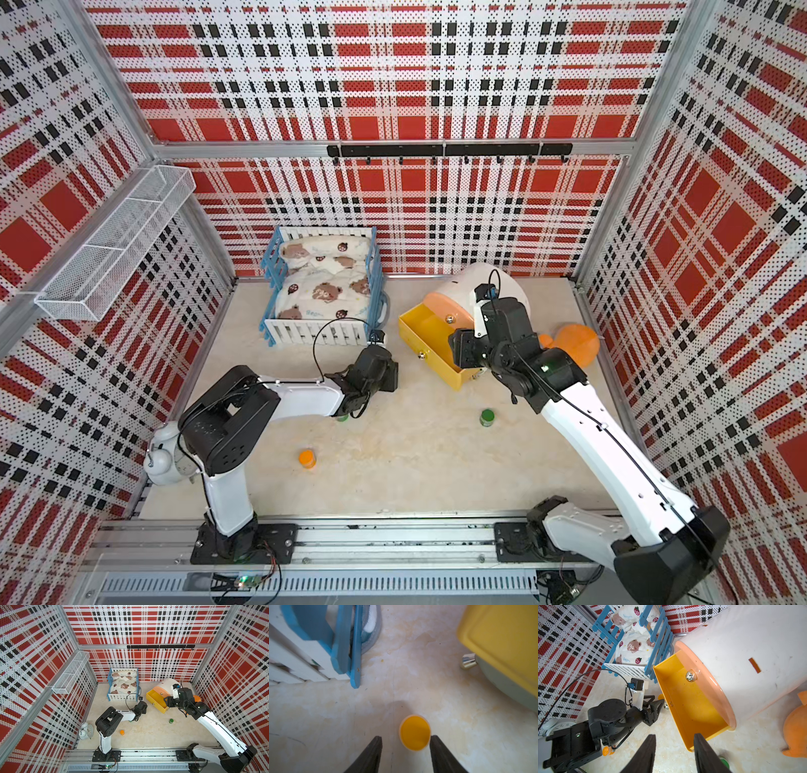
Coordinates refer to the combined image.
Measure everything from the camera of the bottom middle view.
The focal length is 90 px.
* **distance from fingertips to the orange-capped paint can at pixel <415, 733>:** 1.3 cm.
